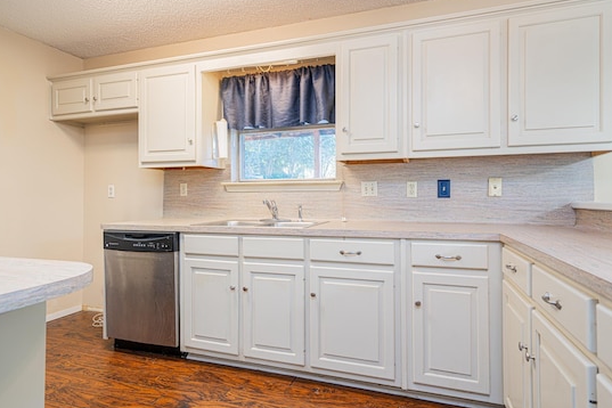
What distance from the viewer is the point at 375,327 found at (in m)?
1.85

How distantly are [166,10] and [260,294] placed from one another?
218cm

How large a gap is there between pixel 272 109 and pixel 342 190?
85 centimetres

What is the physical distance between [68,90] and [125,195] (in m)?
1.04

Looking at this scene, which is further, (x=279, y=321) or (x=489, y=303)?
(x=279, y=321)

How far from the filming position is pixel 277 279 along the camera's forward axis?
6.71 ft

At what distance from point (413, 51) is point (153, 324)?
2.48 meters

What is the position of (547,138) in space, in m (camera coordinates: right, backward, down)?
(1.35, -1.78, -0.37)

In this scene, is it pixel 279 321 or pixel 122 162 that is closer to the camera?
pixel 279 321

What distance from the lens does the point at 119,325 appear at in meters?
2.45

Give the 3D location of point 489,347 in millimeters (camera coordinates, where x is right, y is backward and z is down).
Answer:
(922, -1659, 714)

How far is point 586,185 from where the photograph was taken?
6.52ft

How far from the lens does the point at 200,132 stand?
2575 millimetres

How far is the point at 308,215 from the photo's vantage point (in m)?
2.63

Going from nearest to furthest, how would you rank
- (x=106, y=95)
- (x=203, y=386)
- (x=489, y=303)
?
(x=489, y=303), (x=203, y=386), (x=106, y=95)

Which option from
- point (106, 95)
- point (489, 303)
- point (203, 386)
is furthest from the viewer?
point (106, 95)

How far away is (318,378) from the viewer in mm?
2022

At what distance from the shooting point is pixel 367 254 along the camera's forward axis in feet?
6.06

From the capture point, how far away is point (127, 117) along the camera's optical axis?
3.11 meters

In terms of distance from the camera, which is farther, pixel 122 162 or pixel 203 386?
pixel 122 162

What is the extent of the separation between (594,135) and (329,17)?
6.33 ft

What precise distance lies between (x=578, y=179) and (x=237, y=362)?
246 centimetres

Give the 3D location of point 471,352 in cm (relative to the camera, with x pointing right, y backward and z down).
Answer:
(84, -169, 75)
